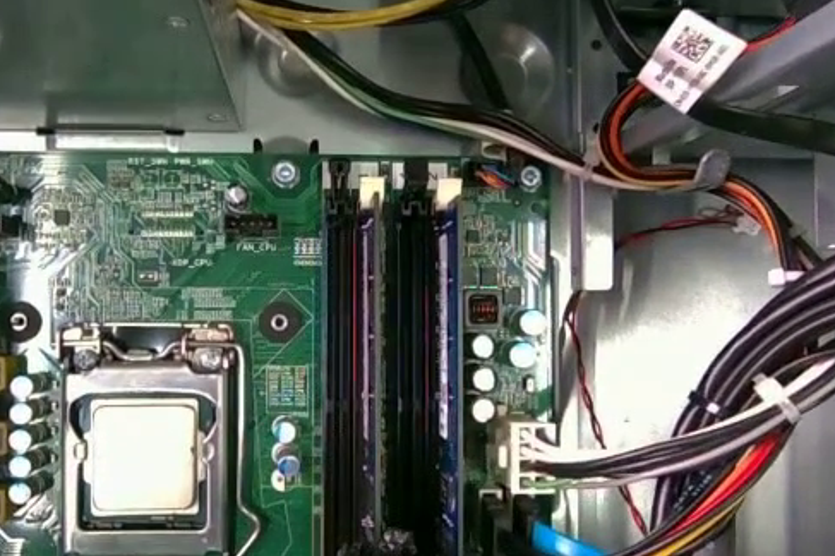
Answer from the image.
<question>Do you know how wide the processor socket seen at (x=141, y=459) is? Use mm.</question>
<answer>About 31 mm.</answer>
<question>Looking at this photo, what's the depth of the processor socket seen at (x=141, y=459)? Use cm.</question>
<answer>19 cm, roughly.</answer>
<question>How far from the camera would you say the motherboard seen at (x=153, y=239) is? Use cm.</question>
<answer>Close to 20 cm.</answer>
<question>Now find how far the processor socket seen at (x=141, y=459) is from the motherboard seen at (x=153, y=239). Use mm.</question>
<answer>About 63 mm, straight-line.</answer>
